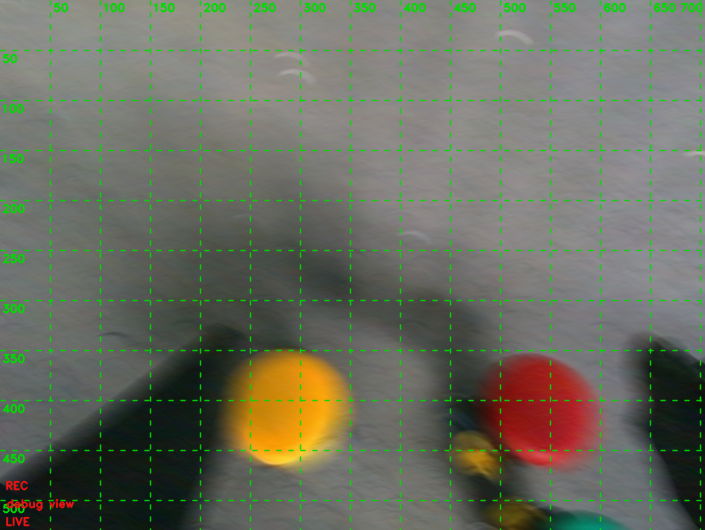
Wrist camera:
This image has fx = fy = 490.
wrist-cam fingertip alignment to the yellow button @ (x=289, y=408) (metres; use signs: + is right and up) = -0.042, -0.056
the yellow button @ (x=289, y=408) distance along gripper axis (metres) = 0.033
